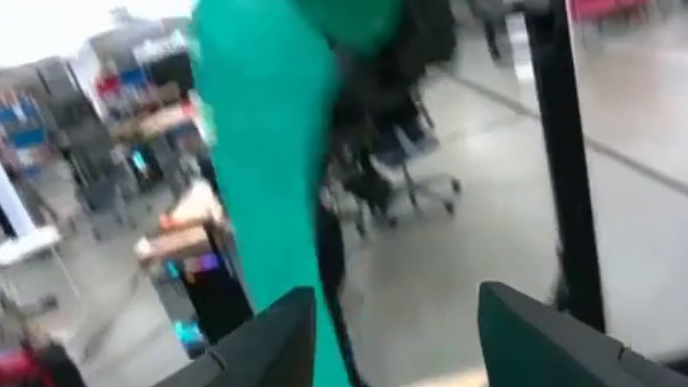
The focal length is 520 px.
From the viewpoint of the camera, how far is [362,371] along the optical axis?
2152 millimetres

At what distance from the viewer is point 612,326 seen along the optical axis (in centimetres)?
198.3

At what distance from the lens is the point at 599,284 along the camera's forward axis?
0.645 metres

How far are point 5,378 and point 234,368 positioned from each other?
266.8 cm

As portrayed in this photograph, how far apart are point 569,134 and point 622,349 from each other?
55.8 centimetres

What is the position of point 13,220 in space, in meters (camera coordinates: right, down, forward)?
(-1.741, 0.142, 2.752)

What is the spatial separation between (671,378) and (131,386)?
104.29 inches

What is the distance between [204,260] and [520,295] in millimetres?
2118

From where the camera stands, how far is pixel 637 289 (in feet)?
7.017

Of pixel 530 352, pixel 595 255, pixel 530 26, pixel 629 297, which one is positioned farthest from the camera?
pixel 629 297

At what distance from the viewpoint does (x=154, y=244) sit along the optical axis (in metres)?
2.046

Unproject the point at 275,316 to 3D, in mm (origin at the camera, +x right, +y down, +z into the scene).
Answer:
(-11, 20, 84)

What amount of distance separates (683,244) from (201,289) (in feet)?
7.043

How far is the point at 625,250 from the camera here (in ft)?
7.904

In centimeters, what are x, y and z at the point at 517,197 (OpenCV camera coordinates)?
(107.8, 2.7, 323.1)

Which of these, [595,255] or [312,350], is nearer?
[312,350]

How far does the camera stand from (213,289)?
85.92 inches

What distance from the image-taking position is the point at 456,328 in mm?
2258

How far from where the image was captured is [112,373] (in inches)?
98.29

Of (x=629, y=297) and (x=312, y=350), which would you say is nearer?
(x=312, y=350)

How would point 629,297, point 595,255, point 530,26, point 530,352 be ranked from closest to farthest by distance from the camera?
point 530,352
point 530,26
point 595,255
point 629,297

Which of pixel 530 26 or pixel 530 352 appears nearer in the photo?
pixel 530 352

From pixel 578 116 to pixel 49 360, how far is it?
7.860ft
